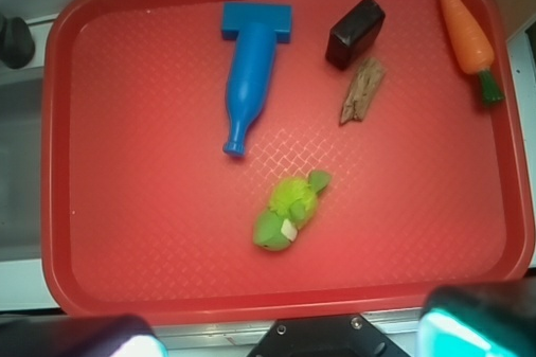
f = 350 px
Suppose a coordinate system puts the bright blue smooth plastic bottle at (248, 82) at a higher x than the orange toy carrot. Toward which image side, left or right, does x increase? Left
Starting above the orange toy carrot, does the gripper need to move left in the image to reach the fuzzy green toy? Yes
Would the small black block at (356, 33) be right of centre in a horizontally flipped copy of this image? No
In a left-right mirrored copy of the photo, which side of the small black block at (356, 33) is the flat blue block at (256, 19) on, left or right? Right
